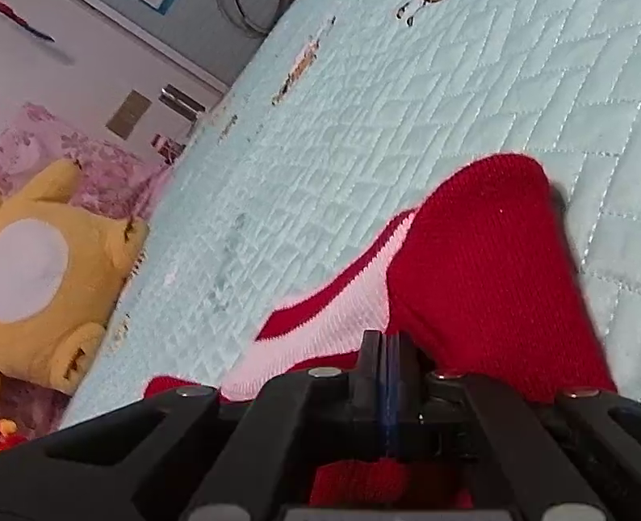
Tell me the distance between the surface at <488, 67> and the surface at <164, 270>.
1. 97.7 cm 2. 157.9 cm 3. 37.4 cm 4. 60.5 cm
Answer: 4
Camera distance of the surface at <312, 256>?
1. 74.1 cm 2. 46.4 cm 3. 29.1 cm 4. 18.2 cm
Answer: 3
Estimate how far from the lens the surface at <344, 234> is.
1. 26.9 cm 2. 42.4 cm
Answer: 1
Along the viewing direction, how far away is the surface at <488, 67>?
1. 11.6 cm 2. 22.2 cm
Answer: 2
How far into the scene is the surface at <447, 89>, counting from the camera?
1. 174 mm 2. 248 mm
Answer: 2
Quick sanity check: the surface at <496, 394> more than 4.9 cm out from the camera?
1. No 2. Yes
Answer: 2
